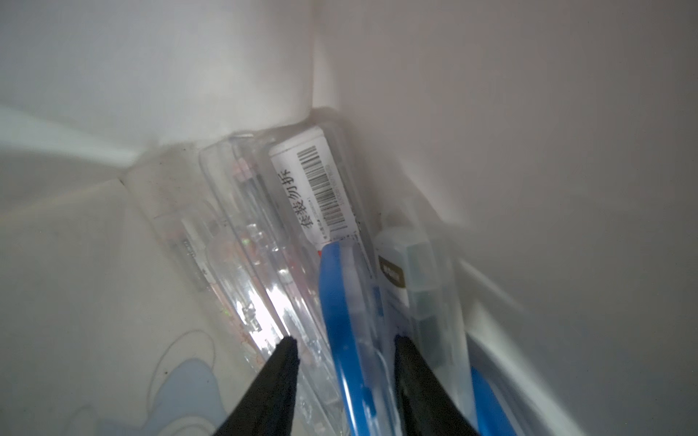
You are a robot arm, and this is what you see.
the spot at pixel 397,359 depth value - 0.091 m
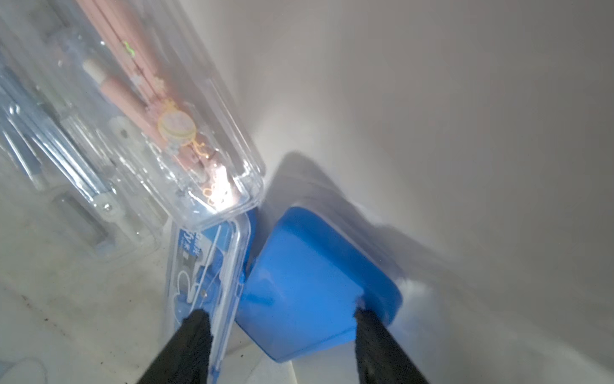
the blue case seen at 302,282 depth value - 0.113 m
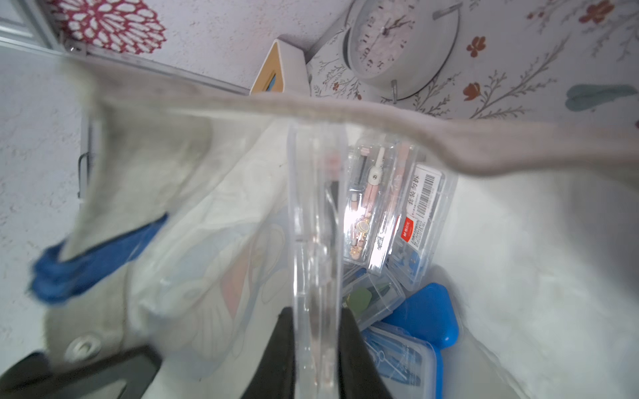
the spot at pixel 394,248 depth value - 0.224 m
